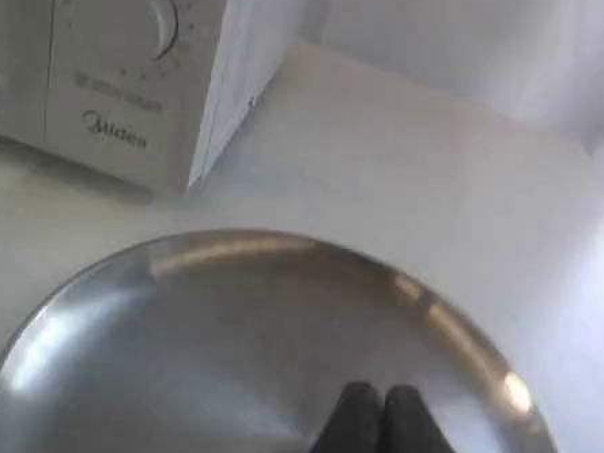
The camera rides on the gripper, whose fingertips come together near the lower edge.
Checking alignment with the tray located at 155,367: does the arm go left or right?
left

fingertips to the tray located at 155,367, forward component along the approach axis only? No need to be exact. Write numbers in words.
one hundred sixty-eight millimetres

